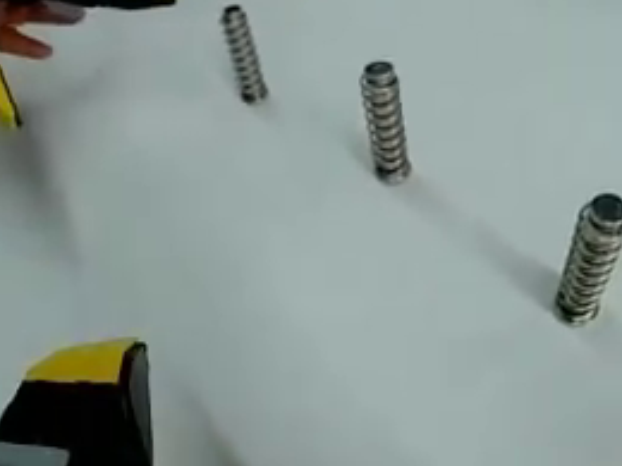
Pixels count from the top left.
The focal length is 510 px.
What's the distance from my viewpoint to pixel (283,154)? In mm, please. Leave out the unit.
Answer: 258
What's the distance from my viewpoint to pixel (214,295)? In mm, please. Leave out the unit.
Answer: 210
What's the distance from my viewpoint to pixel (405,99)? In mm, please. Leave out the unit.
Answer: 267
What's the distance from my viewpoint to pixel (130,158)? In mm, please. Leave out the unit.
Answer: 283
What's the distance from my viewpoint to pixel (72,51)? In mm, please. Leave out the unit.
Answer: 411
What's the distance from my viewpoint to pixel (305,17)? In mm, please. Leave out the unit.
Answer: 355
